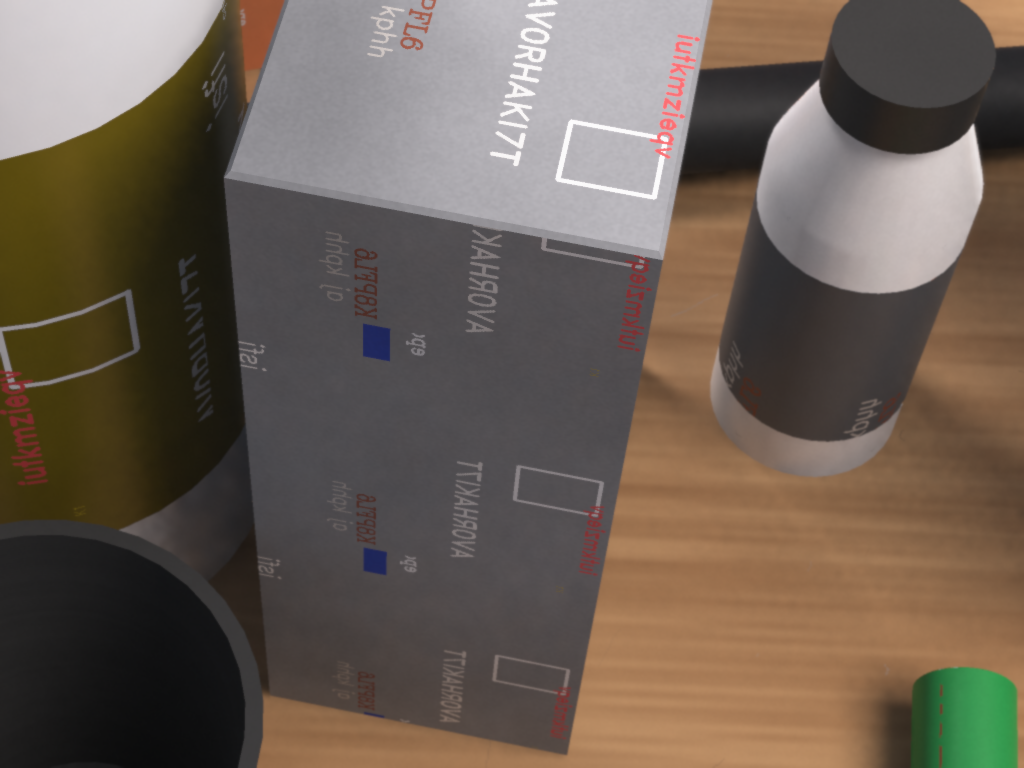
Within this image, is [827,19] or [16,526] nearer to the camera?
[16,526]

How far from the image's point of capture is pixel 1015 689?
0.433 metres

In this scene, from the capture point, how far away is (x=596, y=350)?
1.034ft

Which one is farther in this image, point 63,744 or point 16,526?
point 63,744

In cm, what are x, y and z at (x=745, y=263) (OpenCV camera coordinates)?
(4.8, -2.5, 44.1)

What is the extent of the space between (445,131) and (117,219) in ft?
0.213

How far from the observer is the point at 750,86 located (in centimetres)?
50.4

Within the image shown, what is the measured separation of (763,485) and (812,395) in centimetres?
3.3

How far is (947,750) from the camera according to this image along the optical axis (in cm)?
42.1

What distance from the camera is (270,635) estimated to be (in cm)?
41.6

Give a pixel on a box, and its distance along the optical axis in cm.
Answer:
(449, 338), 32.0 cm

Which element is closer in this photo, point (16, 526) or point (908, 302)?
point (16, 526)

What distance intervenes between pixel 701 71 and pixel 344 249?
0.722 feet

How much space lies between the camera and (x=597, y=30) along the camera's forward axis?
1.036 feet

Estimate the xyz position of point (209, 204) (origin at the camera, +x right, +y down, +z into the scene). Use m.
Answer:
(-0.051, -0.030, 0.361)

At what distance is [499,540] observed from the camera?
0.368 m

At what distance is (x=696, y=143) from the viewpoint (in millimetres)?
502

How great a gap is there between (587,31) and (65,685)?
17.0 cm
